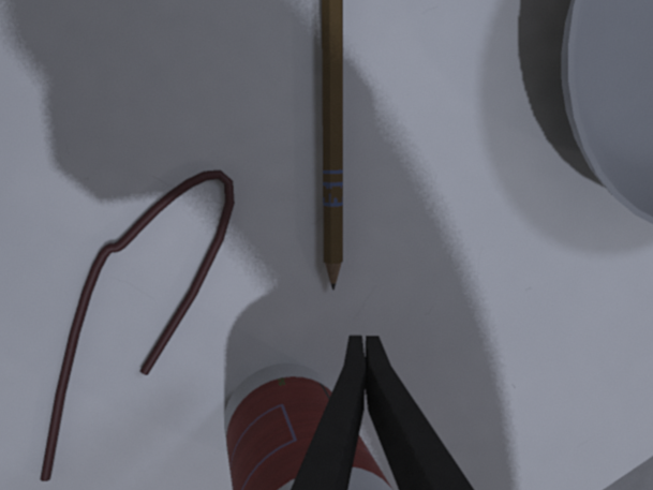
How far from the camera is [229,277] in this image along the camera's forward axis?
226mm

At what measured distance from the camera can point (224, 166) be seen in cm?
21.7

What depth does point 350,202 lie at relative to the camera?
0.236 m

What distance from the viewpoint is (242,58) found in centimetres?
21.1

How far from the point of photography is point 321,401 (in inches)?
8.22

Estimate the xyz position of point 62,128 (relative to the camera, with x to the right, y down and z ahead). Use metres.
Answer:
(-0.106, -0.047, 0.197)

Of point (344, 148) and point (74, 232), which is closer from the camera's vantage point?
point (74, 232)

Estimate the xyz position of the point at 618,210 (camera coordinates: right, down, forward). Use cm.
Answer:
(16.3, -1.9, 27.9)

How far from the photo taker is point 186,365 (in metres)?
0.228

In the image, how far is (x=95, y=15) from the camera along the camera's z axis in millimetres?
193

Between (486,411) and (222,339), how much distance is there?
15.5 cm

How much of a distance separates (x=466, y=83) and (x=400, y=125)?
40 millimetres

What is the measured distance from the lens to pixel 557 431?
29.7 cm

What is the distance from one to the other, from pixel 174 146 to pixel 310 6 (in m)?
0.085

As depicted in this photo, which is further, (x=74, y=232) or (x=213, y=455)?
(x=213, y=455)

